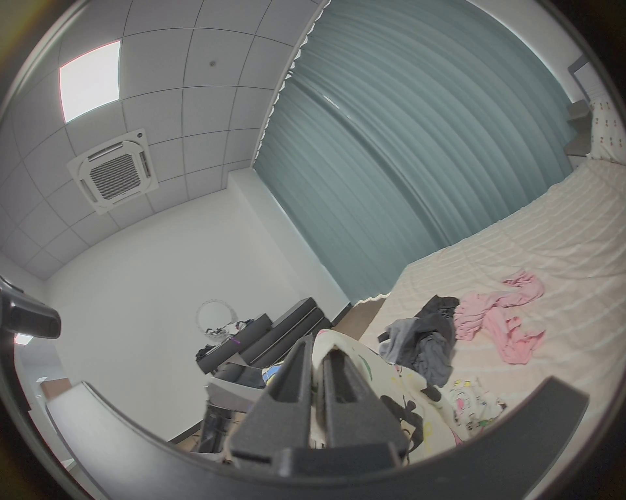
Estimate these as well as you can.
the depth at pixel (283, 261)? Roughly 94.8 in
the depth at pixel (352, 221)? Roughly 72.9 in
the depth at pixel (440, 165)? Roughly 40.2 in
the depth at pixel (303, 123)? Roughly 65.9 in
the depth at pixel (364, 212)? Roughly 67.1 in
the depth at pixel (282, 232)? Roughly 98.5 in
